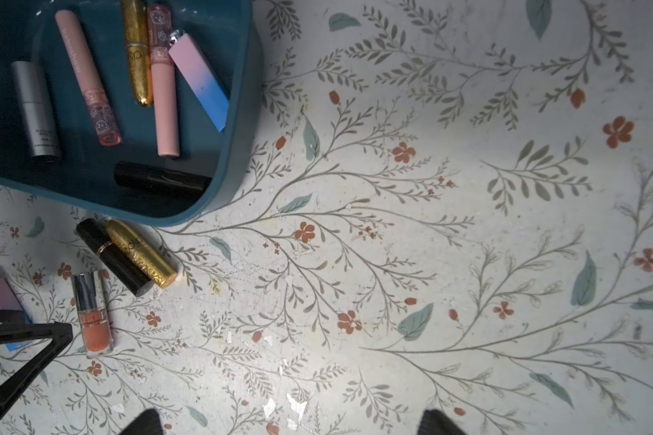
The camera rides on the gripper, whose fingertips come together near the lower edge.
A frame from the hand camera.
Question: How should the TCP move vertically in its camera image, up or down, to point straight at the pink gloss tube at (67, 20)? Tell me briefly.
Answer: Direction: up.

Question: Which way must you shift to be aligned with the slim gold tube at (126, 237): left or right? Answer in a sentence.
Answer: Pretty sure it's left.

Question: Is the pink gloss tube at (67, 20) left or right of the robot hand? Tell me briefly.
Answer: My answer: left.

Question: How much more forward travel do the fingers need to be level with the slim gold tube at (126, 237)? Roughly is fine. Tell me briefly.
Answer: 173 mm.

